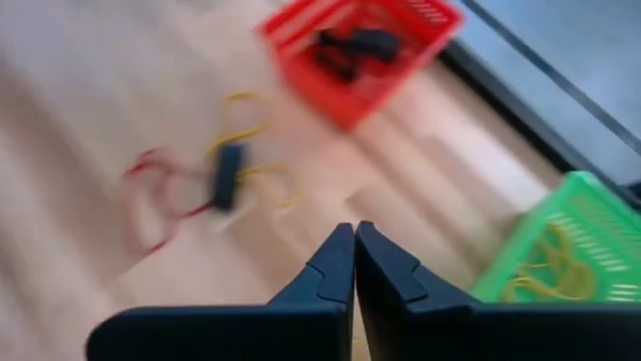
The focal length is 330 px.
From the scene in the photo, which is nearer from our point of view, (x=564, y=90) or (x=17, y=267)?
(x=17, y=267)

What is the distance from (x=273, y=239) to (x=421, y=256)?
120 mm

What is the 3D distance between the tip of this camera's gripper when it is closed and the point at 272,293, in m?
0.155

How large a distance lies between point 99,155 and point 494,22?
1.673 m

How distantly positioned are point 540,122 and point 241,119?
0.282 meters

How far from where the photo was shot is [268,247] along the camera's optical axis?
0.826 ft

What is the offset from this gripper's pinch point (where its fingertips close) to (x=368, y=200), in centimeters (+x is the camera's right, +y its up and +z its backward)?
(2.5, 0.2, -16.7)

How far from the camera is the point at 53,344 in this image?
0.691ft

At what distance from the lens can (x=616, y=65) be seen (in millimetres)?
1445

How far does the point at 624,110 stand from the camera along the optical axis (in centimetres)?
135.5

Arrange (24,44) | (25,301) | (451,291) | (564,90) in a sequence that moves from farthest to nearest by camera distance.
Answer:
(564,90), (24,44), (25,301), (451,291)

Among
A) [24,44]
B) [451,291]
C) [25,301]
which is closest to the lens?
[451,291]

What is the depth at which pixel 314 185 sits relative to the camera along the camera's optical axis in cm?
27.5

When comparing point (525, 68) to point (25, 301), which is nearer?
point (25, 301)

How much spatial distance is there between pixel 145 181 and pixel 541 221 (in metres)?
0.300

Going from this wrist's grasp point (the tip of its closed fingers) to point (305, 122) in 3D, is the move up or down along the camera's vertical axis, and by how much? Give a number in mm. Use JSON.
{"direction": "up", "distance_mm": 70}

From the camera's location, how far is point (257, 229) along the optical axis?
0.837 ft

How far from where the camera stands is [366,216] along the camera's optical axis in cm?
27.2

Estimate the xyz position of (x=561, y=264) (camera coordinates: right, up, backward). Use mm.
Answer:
(201, -72, -275)

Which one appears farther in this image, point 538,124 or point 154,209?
point 538,124

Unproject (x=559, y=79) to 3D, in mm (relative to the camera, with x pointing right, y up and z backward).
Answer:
(980, 423, -1355)

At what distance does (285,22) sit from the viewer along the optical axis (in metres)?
0.269

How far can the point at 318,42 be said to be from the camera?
1.010 feet

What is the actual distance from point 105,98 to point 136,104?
0.026 m

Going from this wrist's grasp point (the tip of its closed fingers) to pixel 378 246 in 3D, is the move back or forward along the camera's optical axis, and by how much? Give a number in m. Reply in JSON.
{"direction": "back", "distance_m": 0.025}

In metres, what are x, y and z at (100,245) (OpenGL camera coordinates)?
(-0.165, -0.047, -0.235)

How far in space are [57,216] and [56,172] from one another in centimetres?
3.5
